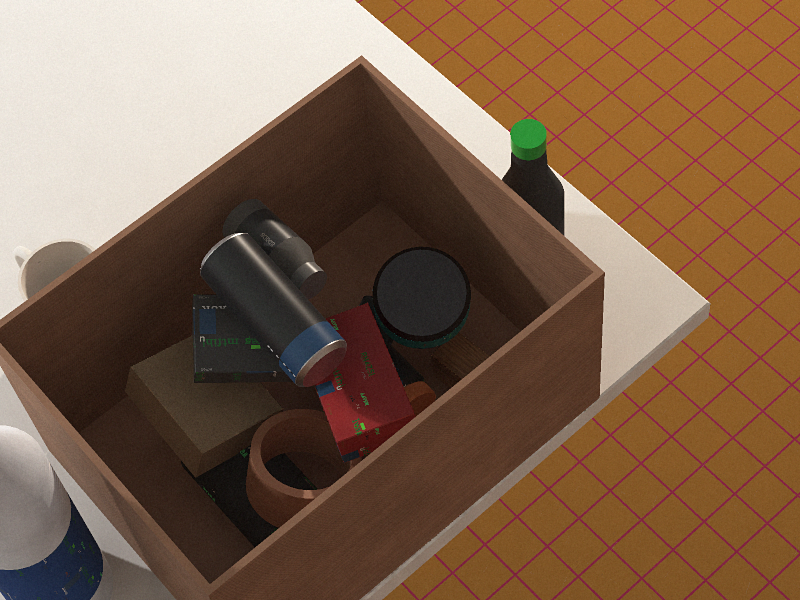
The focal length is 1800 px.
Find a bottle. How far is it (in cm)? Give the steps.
Location: (278, 244)
Opposite edges: (231, 211), (325, 280)
Apparent span = √((325 - 231)² + (280 - 211)²) = 117 px
True span ≈ 10.3 cm
Depth = focal length × true span / apparent span = 1800 × 10.3 / 117 = 158.5 cm
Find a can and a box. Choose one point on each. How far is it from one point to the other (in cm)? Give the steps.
Can: pixel (273, 309), depth ≈ 144.0 cm
Box: pixel (197, 408), depth ≈ 150.2 cm
Offset across the image ≈ 10.7 cm
Depth offset = 150.2 - 144.0 = 6.2 cm
Straight-line distance = √(offset across the image² + depth offset²) = √(10.7² + 6.2²) = 12.4 cm
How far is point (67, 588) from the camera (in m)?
1.467
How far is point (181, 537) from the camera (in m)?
1.573
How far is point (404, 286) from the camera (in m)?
1.548
